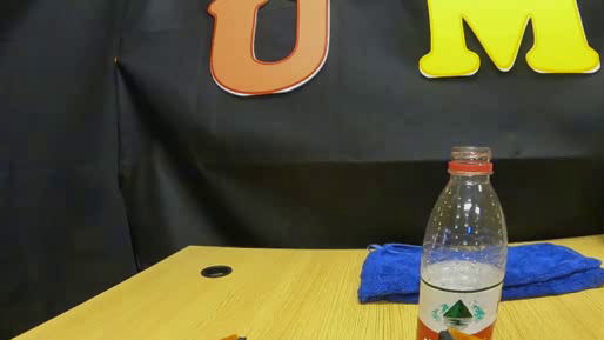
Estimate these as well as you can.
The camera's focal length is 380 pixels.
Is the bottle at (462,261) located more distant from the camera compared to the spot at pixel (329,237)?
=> no
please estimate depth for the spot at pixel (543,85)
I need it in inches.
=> That's 21 in.
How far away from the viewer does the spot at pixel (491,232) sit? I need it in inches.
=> Estimated at 8 in.
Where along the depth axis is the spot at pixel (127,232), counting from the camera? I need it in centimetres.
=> 80 cm.
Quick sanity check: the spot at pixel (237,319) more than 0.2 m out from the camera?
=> yes
